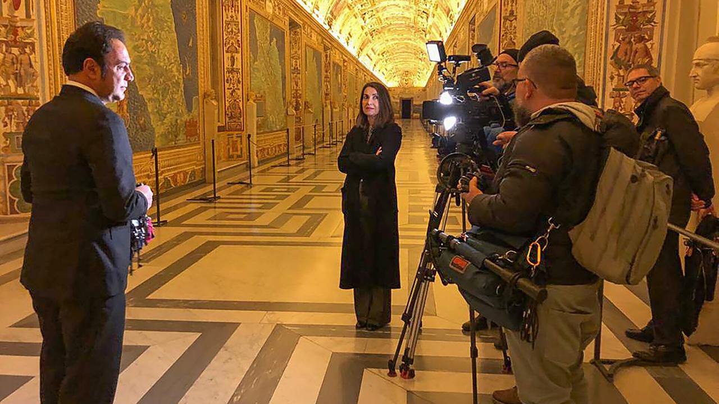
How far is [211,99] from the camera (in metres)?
12.5

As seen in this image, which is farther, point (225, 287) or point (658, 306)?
point (225, 287)

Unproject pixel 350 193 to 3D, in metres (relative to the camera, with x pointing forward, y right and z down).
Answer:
(4.06, -0.07, -0.06)

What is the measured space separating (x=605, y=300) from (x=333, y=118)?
2467 cm

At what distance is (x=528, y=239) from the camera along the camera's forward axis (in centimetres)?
208

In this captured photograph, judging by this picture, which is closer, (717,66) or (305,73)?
(717,66)

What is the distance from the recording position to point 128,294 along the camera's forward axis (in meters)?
5.05

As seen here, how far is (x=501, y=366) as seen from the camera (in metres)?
3.68

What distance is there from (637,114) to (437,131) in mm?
15330

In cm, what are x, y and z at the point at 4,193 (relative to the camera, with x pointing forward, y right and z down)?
(674, -435, -10)

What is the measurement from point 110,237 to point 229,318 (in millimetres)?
2438

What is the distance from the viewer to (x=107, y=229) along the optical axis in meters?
2.21

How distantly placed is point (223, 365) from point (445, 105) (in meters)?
2.26

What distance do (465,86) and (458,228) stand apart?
15.2ft

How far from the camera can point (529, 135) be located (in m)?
2.01

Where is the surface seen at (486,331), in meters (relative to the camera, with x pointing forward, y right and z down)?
(4.29, 0.99, 1.01)

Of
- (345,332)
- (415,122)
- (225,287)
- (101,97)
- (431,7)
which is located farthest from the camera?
(415,122)

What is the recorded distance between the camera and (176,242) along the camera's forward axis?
23.0 feet

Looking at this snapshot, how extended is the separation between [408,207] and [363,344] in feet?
18.9

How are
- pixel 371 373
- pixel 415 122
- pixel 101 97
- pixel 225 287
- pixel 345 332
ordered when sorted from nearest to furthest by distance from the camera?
pixel 101 97
pixel 371 373
pixel 345 332
pixel 225 287
pixel 415 122

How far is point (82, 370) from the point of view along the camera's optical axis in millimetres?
2195

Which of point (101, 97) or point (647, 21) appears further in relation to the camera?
point (647, 21)

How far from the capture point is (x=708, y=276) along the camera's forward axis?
3689 mm
